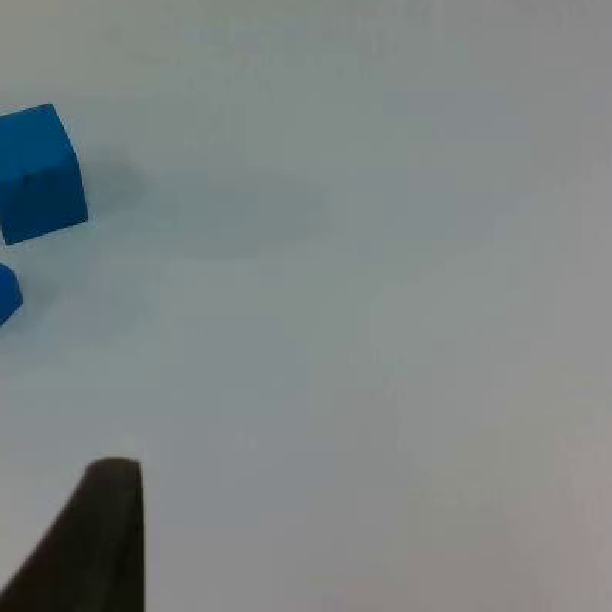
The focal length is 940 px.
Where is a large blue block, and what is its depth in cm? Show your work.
Location: (27, 158)
Edges: (12, 113), (50, 231)
Size in the image = sqrt((50 - 12)**2 + (231 - 113)**2) = 124 px
Physical size ~ 6.8 cm
Depth = focal length * physical size / size in the image = 940 * 6.8 / 124 = 51.5 cm
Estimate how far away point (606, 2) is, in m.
0.645
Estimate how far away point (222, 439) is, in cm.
43.9
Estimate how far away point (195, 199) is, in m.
0.541
